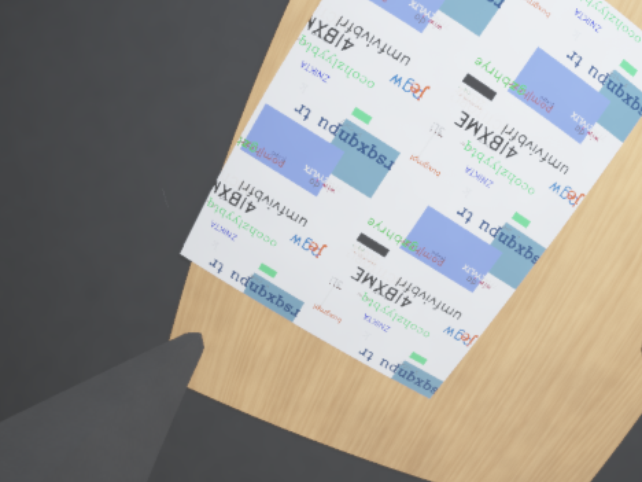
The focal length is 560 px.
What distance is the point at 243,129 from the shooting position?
356mm

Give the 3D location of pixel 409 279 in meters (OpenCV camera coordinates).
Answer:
(0.059, 0.026, 0.370)

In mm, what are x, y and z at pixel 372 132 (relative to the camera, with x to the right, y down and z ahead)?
(31, -68, 343)

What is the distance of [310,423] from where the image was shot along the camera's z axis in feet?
1.38

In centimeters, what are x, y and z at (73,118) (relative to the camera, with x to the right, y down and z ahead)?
(-18.2, -8.7, 37.4)

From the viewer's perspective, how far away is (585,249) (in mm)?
344

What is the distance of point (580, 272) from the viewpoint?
349 millimetres

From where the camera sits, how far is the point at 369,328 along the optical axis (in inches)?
15.19

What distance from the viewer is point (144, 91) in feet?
1.18

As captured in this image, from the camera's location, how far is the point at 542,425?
0.39 metres

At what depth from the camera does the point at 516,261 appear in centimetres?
35.4

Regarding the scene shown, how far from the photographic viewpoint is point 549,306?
0.36m

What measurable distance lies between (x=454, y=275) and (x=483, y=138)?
0.09m
